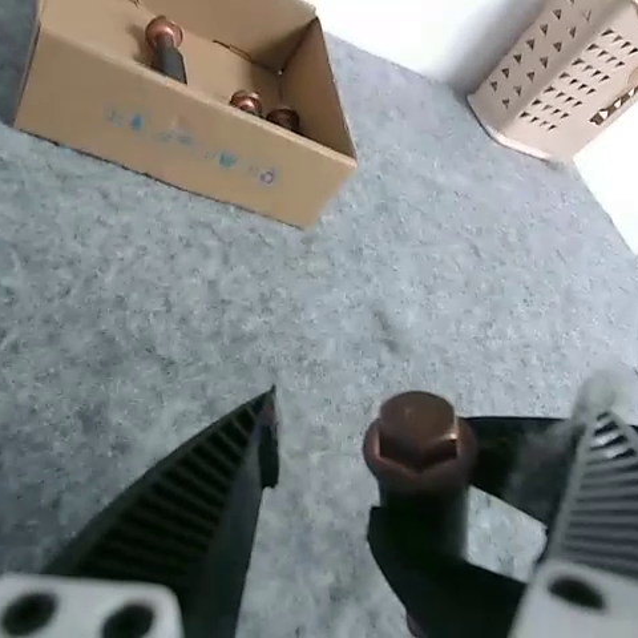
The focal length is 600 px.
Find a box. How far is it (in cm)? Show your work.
Pixel: (182, 132)
Edge pixels: (35, 28), (348, 129)
Apparent size = sqrt((348 - 35)^2 + (129 - 28)^2) = 329 px
Real size ≈ 15.3 cm
Distance from the camera = focal length * real size / apparent size = 600 * 15.3 / 329 = 27.9 cm
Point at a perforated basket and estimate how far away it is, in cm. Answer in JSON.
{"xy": [582, 68], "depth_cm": 54.7}
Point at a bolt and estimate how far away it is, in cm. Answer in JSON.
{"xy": [419, 445], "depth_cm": 10.7}
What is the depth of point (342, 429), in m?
0.26
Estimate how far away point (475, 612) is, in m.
0.10
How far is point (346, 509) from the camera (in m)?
0.24
